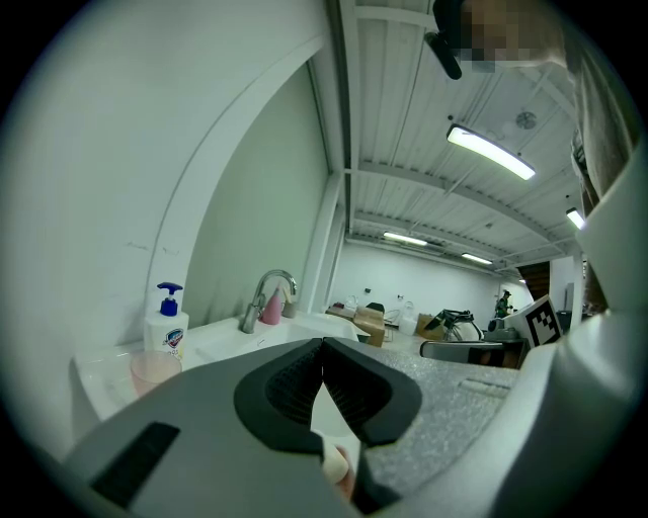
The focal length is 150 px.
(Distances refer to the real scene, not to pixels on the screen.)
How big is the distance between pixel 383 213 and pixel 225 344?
13.207 feet

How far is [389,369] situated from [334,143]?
218.8 centimetres

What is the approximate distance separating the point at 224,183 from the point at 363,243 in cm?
435.7

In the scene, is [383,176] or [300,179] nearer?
[300,179]

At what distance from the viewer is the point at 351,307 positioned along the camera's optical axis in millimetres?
4469

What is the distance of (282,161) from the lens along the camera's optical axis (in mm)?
887

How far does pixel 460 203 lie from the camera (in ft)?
7.566

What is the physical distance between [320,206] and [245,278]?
165.2cm

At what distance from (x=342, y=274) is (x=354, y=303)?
94.0 centimetres

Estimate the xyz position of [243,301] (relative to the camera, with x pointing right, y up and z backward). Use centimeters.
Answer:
(-44.5, -23.7, -77.5)

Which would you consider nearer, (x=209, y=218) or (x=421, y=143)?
(x=209, y=218)

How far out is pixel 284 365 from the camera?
2.71 inches

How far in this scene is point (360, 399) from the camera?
6.3 cm

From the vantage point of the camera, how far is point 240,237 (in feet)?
2.216

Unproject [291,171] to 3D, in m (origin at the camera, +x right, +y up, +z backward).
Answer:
(-0.244, 0.659, -1.036)

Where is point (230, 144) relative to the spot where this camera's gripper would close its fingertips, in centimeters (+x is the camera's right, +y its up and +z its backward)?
(-26.6, 37.3, -21.3)

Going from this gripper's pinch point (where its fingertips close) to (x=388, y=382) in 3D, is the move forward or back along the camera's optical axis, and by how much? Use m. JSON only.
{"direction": "back", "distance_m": 0.058}

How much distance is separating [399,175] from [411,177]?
0.200 m

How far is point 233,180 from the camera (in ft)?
1.773

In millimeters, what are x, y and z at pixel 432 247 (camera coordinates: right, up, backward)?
(3352, 374, -4117)

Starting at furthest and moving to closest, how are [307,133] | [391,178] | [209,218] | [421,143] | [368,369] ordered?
1. [391,178]
2. [421,143]
3. [307,133]
4. [209,218]
5. [368,369]

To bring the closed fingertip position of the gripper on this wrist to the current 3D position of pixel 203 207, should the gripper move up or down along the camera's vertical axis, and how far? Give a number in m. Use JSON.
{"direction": "up", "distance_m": 0.181}

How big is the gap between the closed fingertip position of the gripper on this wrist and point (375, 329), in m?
2.792

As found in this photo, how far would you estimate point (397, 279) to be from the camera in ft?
14.506

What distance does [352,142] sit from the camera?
167.2 centimetres

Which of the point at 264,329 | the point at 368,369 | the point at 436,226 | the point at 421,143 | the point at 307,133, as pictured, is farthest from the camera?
the point at 436,226

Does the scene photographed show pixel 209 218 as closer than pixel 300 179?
Yes
